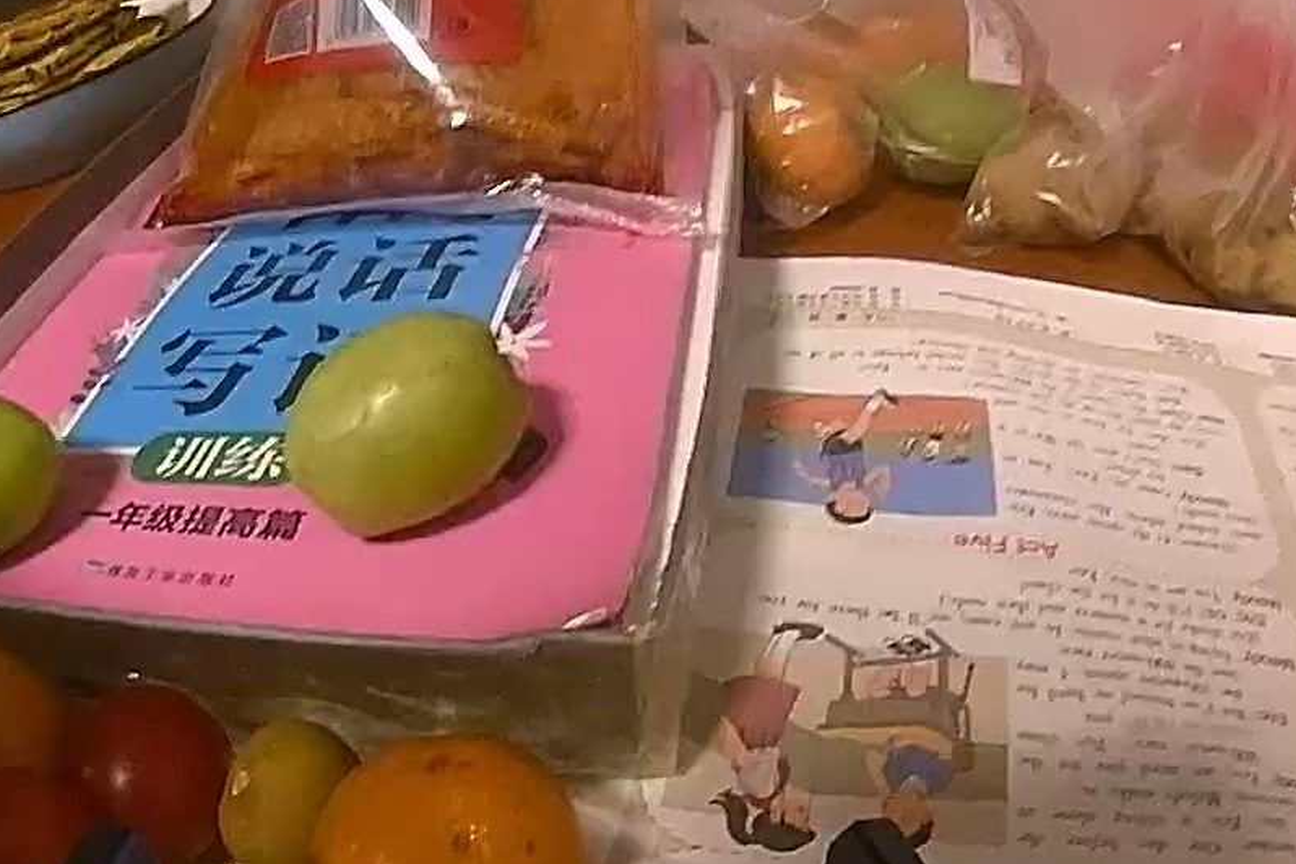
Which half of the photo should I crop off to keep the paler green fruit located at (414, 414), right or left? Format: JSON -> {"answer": "right"}
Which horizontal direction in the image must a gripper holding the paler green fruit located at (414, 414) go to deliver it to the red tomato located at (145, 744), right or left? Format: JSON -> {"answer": "left"}
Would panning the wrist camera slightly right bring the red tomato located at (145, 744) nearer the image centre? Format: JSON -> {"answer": "no"}
